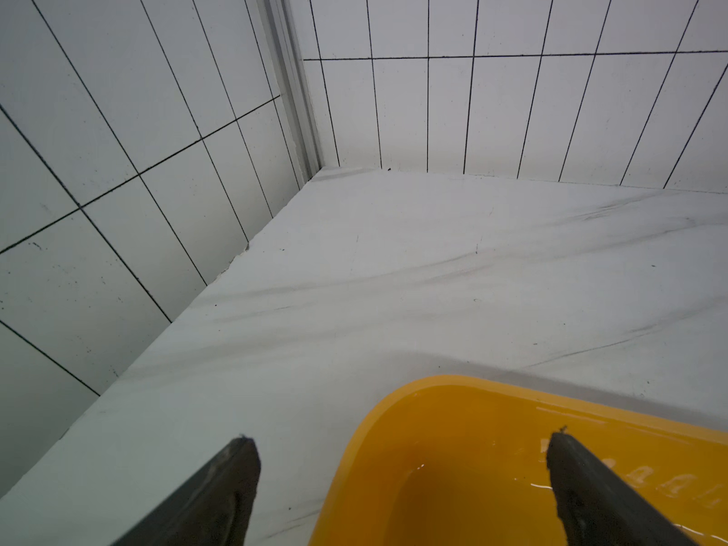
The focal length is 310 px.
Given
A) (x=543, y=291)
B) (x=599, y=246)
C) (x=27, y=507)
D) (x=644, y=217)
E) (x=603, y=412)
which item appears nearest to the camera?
(x=603, y=412)

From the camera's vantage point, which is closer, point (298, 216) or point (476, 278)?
point (476, 278)

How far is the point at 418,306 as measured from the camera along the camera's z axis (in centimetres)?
25.0

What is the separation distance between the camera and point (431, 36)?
1.151 ft

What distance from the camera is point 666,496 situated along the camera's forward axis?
135 millimetres

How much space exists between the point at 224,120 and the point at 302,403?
0.333 metres

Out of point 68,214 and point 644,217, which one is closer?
point 68,214

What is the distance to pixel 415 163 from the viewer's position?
43.4 centimetres

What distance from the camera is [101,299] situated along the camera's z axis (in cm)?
27.8

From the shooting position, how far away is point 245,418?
0.664 ft

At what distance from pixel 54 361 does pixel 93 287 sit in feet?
0.188

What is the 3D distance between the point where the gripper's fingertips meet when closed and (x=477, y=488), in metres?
0.103

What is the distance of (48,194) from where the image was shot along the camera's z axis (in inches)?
9.50

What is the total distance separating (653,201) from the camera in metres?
0.326

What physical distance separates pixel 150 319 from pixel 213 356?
12.3 cm

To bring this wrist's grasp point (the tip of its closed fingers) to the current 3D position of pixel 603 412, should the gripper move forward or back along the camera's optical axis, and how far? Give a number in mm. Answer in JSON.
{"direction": "forward", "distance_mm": 30}

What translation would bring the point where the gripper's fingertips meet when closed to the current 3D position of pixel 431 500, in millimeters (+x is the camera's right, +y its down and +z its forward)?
(30, 63, 65)

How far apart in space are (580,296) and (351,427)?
20.6cm

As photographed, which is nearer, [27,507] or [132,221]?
[27,507]

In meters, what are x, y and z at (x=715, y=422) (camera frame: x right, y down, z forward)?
(0.208, 0.083, 0.167)

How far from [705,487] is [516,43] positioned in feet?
1.246

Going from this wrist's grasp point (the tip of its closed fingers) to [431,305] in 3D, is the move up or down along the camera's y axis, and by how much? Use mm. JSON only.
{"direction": "up", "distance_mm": 25}

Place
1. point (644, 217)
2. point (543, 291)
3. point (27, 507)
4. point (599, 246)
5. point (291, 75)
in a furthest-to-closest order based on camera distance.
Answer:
point (291, 75) > point (644, 217) > point (599, 246) > point (543, 291) > point (27, 507)

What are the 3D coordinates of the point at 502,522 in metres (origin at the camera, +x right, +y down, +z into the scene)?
(0.070, 0.118, 0.150)

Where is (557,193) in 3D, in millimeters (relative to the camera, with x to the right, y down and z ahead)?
(233, -90, 353)

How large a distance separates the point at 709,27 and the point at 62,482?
2.040 ft

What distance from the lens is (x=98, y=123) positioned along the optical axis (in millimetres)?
263
